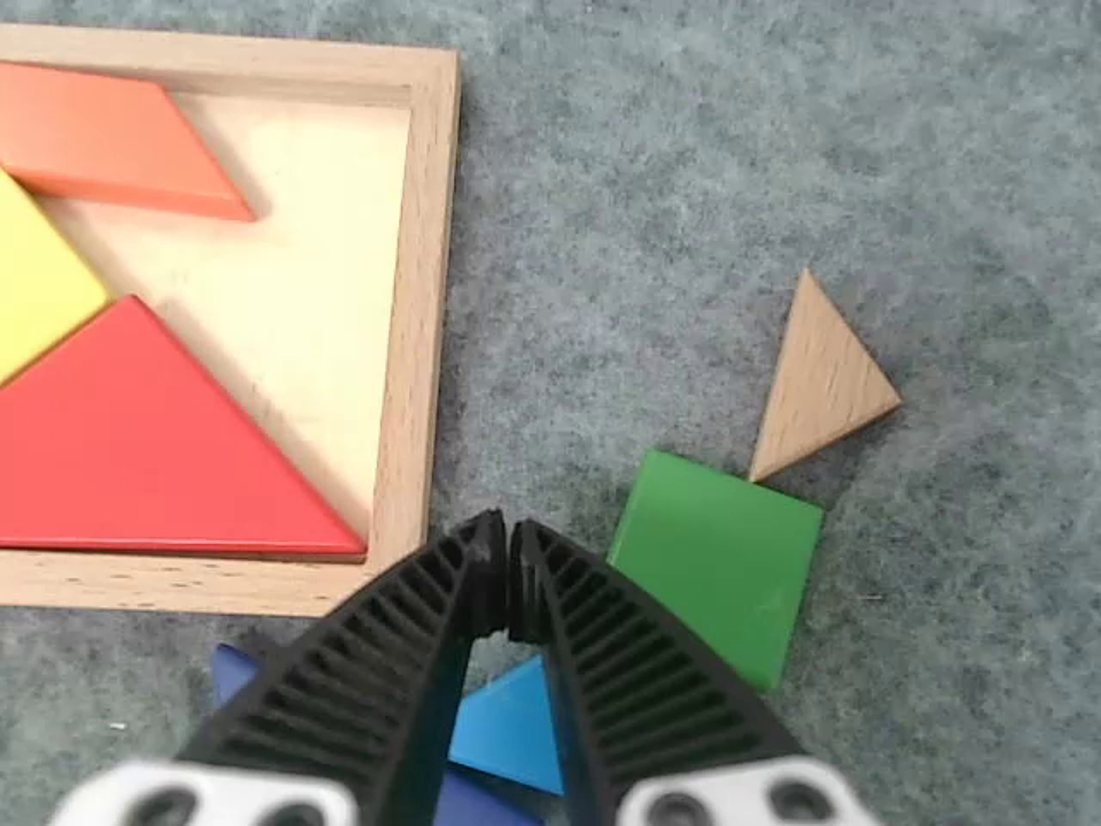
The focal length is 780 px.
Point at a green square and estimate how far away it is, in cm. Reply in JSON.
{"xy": [719, 546], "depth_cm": 14.7}
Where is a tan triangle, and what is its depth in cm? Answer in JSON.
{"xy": [831, 388], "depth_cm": 16.0}
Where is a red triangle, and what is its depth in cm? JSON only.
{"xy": [128, 455], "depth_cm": 14.7}
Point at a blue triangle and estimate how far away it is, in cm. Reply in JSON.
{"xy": [503, 739], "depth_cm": 13.7}
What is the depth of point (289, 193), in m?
0.17
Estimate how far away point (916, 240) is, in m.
0.17
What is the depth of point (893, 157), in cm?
18.0
